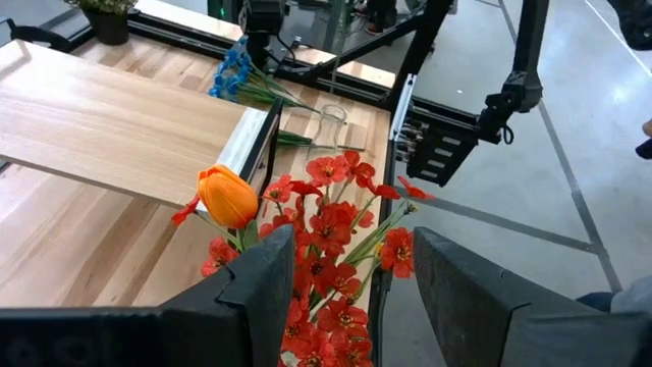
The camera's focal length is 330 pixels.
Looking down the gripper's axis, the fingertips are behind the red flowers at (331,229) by 0.130 metres.
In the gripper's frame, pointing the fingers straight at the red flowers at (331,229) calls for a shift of 0.008 metres to the left and 0.063 metres down.
